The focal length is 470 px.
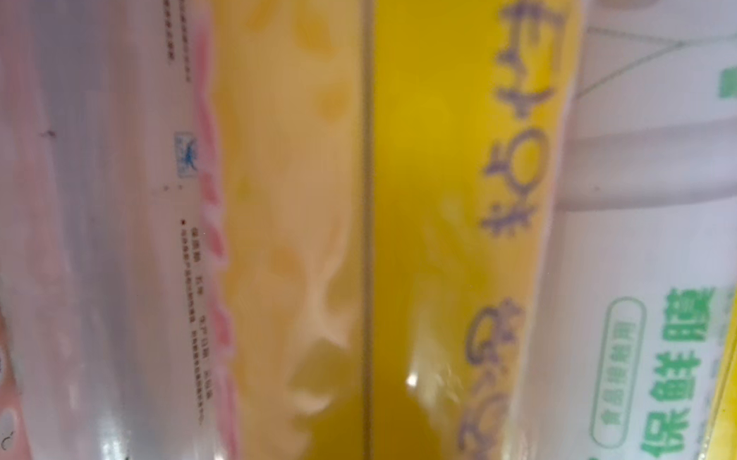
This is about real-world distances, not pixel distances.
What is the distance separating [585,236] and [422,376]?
0.186 feet

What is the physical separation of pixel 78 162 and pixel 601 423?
0.121 meters

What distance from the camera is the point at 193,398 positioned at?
0.107 m

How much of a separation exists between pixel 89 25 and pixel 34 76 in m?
0.014

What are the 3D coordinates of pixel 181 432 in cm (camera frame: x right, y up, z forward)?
(-4.3, -4.5, 10.5)

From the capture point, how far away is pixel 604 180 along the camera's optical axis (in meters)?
0.096

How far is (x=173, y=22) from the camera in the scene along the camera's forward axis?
9.6 cm

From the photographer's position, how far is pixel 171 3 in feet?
0.314

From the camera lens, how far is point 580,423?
0.343 ft

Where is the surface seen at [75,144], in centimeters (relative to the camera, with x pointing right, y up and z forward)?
(-5.7, 1.5, 9.3)

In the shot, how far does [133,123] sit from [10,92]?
0.022 meters

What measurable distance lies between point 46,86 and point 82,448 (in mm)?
71

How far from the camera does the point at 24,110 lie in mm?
91

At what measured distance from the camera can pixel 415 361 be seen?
2.37 inches

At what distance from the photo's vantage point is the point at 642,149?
0.093 meters

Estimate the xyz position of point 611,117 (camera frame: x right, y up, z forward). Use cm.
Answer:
(4.7, 2.0, 9.4)

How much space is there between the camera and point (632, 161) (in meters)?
0.094
